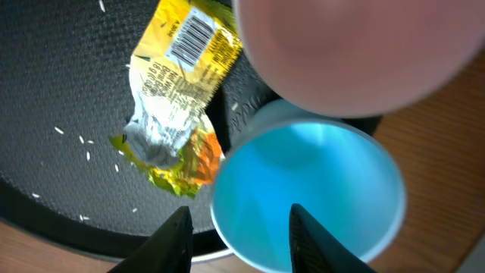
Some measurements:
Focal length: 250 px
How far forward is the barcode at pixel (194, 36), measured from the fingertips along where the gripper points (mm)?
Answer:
Approximately 78 mm.
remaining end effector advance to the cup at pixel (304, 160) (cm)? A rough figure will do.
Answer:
Approx. 8 cm.
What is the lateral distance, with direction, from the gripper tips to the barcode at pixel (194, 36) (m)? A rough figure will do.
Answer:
Roughly 0.03 m left for the barcode at pixel (194, 36).
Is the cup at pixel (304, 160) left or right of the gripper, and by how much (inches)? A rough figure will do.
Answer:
For the cup at pixel (304, 160): 2 in right.
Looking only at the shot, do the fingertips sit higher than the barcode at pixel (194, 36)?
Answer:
No.
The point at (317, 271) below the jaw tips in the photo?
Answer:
Yes.
